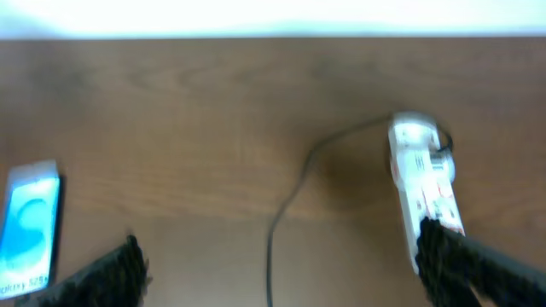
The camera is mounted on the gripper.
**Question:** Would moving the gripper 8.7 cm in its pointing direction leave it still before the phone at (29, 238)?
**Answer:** Yes.

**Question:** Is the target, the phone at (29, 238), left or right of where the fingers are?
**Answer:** Left, that's it.

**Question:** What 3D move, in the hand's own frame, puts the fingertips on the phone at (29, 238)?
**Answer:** It's 33.0 cm left, 19.1 cm down and 21.7 cm forward.

